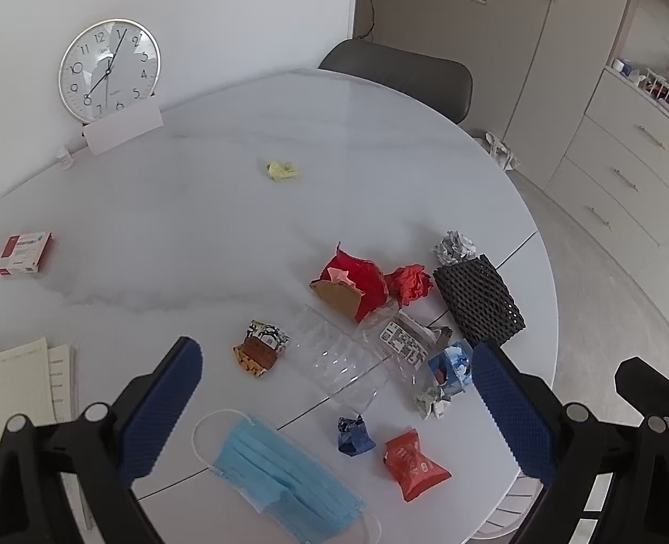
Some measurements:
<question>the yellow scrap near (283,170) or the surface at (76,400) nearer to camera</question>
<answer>The surface at (76,400) is in front.</answer>
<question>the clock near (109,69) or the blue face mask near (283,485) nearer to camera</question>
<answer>The blue face mask is in front.</answer>
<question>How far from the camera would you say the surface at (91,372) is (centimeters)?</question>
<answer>It's about 34.1 centimeters away.</answer>
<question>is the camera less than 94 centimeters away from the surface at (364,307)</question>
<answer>Yes</answer>
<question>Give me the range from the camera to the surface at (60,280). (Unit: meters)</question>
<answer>The camera is 0.410 meters from the surface at (60,280).</answer>
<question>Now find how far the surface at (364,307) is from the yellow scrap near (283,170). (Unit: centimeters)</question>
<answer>Around 29.4 centimeters, point to point.</answer>
